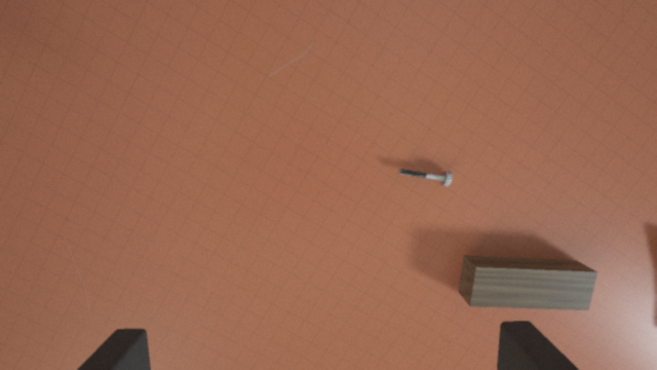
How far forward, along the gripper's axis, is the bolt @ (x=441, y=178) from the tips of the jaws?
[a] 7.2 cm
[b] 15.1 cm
[a] 7.2 cm
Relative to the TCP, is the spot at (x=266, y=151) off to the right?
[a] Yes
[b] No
[b] No
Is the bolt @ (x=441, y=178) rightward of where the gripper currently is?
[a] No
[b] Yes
[b] Yes
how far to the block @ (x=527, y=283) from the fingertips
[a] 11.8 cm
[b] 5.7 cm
[a] 11.8 cm
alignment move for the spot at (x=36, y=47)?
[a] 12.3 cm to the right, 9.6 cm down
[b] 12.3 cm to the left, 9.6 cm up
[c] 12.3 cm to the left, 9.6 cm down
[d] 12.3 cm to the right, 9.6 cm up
[b] 12.3 cm to the left, 9.6 cm up
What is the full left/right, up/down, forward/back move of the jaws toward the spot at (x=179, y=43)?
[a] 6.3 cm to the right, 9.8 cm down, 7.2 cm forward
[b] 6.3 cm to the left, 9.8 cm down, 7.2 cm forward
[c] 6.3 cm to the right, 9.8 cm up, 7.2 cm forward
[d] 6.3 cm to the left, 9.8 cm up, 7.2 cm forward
[d] 6.3 cm to the left, 9.8 cm up, 7.2 cm forward
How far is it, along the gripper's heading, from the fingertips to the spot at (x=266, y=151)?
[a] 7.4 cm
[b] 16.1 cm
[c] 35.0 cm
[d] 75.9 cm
[a] 7.4 cm
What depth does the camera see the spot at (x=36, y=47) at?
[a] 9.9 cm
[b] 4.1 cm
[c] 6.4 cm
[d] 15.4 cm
[d] 15.4 cm
